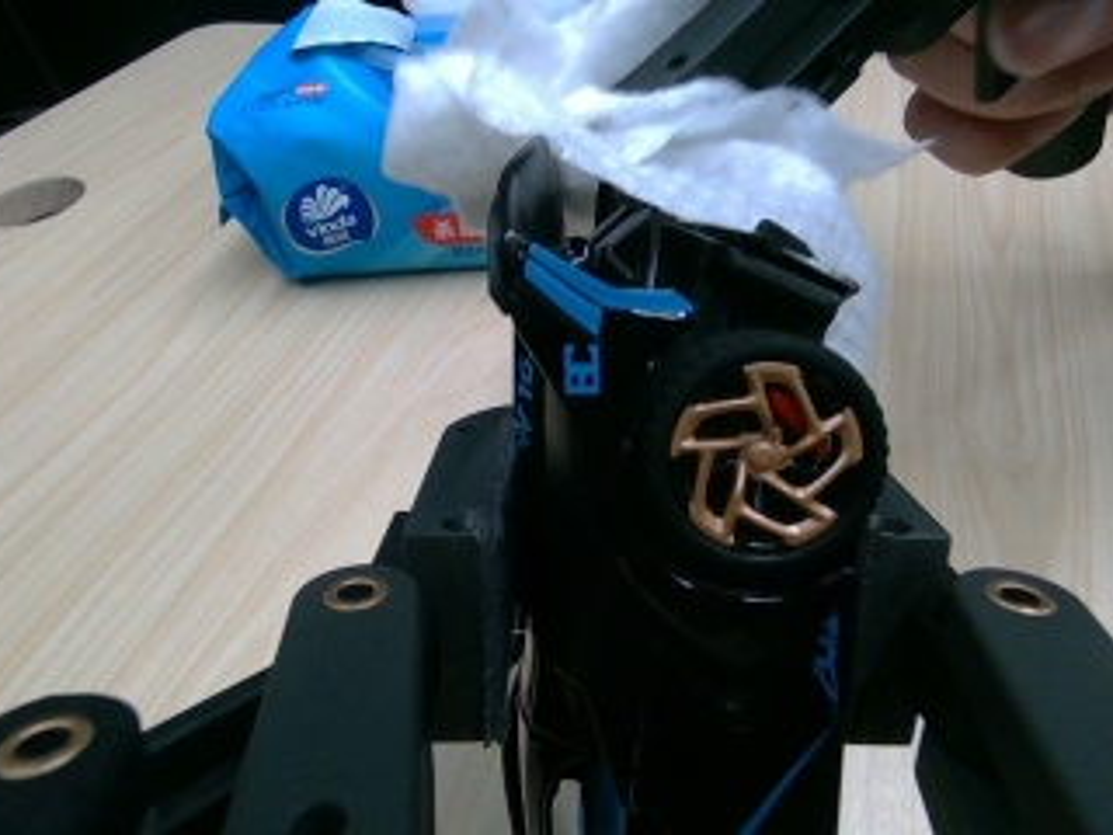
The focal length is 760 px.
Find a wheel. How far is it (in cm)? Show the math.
Pixel: (759, 433)
Edge pixels: (758, 332), (758, 593)
Apparent span = 593 - 332 = 261 px
Real span ~ 2.5 cm
Depth = focal length * real span / apparent span = 760 * 2.5 / 261 = 7.3 cm
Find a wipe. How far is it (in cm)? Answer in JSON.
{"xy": [735, 154], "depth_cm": 8.0}
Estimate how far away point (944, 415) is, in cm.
23.6
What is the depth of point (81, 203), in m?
0.371
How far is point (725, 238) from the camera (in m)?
0.075
